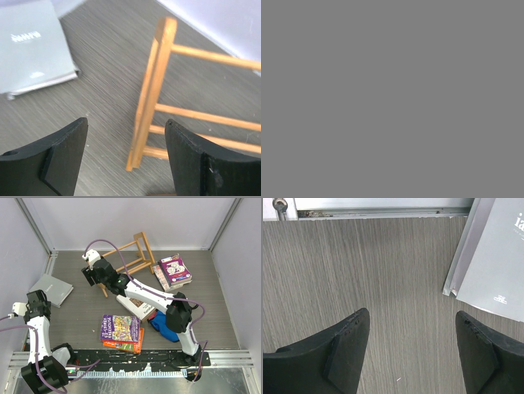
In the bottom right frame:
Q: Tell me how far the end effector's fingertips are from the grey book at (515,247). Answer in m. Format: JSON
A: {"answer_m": 0.198}
